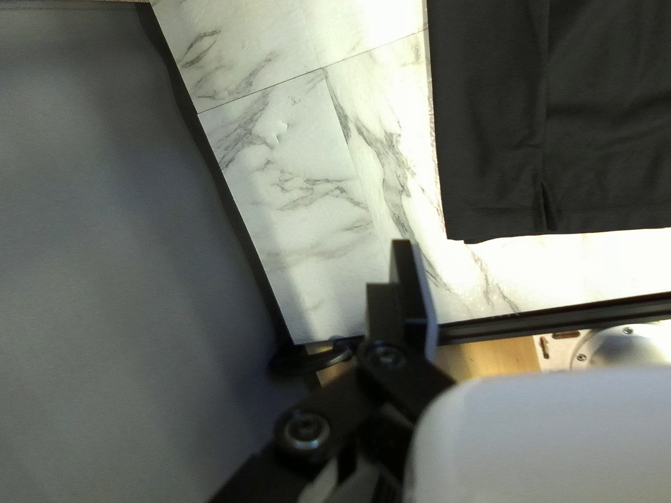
Q: Say the depth of the t-shirt at <635, 122>.
(A) 0.844 m (B) 0.445 m
A: (B)
Q: How far is the t-shirt at <635, 122> from the spot at pixel <314, 145>?
(A) 0.303 m (B) 0.156 m
A: (A)
Q: Which sits further from the lens, the spot at pixel <669, 226> or the dark frame rail at <551, 317>?
(A) the spot at pixel <669, 226> (B) the dark frame rail at <551, 317>
A: (B)
Q: Tell me how far it is between the dark frame rail at <551, 317> and the spot at pixel <613, 453>.
(A) 0.512 m (B) 0.784 m
A: (A)
Q: Estimate the camera's range to the spot at pixel <116, 190>.
(A) 2.218 m (B) 1.048 m (C) 0.495 m
A: (C)
Q: Could you estimate how much farther the spot at pixel <314, 145> is from the camera than the spot at pixel <613, 453>?
(A) 0.748 m (B) 0.480 m
A: (B)
